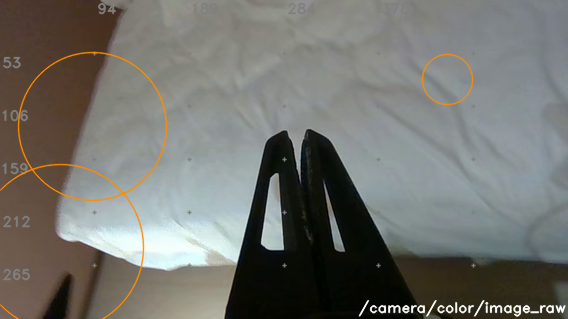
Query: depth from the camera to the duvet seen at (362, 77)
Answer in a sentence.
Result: Looking through the camera, the duvet seen at (362, 77) is about 22.0 inches away.
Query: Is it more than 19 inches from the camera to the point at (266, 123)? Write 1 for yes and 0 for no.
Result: 1
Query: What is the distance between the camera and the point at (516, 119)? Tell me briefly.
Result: The point at (516, 119) sits 15.9 inches from the camera.
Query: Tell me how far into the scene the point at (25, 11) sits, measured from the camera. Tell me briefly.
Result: The depth of the point at (25, 11) is 70.8 inches.
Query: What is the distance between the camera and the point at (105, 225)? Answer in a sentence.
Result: The range from the camera to the point at (105, 225) is 38.5 inches.
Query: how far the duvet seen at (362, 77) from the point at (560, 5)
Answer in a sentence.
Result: distance from the duvet seen at (362, 77) to the point at (560, 5) is roughly 9.7 inches
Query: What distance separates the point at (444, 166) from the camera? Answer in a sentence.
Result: In this image, the depth of the point at (444, 166) is roughly 17.4 inches.
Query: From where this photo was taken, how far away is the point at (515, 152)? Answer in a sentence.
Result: The z-distance from the camera to the point at (515, 152) is 15.6 inches.
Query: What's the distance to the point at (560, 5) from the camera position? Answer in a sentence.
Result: The distance from the camera to the point at (560, 5) is 16.3 inches.
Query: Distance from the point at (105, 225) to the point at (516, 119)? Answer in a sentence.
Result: The point at (105, 225) lies at a distance from the point at (516, 119) of about 38.0 inches.
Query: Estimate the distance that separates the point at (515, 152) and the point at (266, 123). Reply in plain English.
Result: Straight-line distance, the point at (515, 152) to the point at (266, 123): 15.2 inches.
